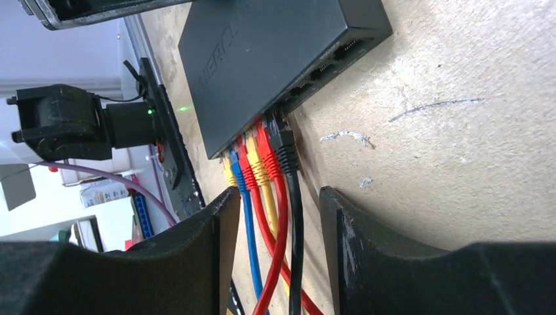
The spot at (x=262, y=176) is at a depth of 17.2 cm.
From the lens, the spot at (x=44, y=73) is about 58.9 cm away.
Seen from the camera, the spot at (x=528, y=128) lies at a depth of 7.8 cm.
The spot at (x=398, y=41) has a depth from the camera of 10.5 cm.
